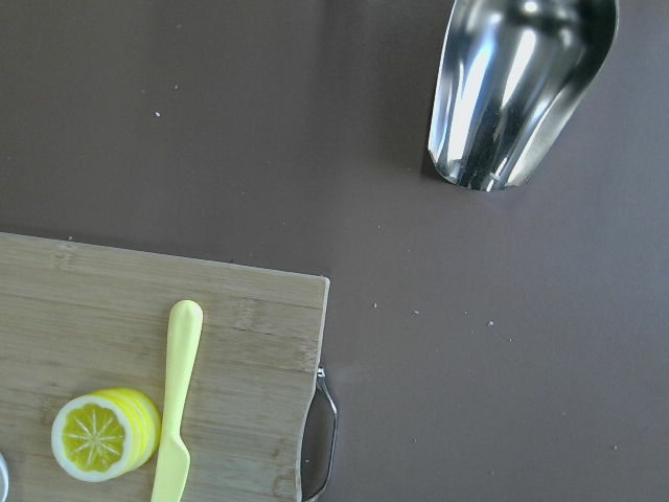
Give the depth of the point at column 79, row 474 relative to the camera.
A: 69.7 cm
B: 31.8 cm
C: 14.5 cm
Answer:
B: 31.8 cm
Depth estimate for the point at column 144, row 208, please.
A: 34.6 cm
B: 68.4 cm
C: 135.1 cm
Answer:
A: 34.6 cm
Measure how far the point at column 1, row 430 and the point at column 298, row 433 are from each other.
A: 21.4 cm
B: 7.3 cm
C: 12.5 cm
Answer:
A: 21.4 cm
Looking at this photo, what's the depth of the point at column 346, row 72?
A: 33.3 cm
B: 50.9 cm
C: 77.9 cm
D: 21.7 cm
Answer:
A: 33.3 cm
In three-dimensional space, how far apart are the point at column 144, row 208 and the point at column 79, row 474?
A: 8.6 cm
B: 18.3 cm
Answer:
B: 18.3 cm
